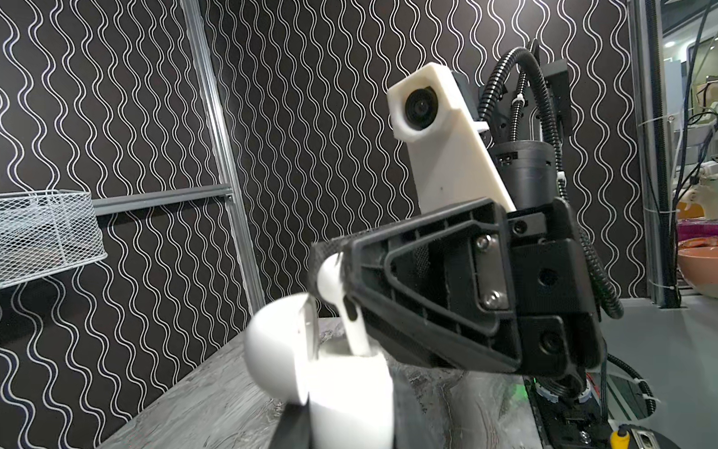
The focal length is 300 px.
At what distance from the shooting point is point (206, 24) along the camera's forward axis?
0.89 meters

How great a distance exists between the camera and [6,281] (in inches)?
15.44

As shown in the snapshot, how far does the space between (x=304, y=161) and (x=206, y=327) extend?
0.50 meters

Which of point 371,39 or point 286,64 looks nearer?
point 371,39

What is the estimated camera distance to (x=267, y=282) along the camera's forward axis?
996 millimetres

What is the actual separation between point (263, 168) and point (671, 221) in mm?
959

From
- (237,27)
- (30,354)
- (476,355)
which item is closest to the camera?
(476,355)

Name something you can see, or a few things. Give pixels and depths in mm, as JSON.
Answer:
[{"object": "white earbud", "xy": [333, 279], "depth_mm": 88}, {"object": "charging case", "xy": [349, 415], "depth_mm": 67}]

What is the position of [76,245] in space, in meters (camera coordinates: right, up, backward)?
(-0.440, -0.030, -0.467)

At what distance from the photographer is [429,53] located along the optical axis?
2.250 feet

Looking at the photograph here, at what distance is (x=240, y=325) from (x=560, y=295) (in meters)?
0.97

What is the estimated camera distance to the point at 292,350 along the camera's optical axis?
7.1 centimetres

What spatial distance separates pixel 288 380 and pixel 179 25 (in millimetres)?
1081

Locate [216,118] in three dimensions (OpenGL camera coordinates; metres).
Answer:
(-0.436, 0.304, -0.915)

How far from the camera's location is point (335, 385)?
0.07m

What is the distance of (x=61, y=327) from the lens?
548 millimetres

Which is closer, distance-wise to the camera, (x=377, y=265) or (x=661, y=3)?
(x=377, y=265)

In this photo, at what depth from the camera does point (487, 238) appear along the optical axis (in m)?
0.13
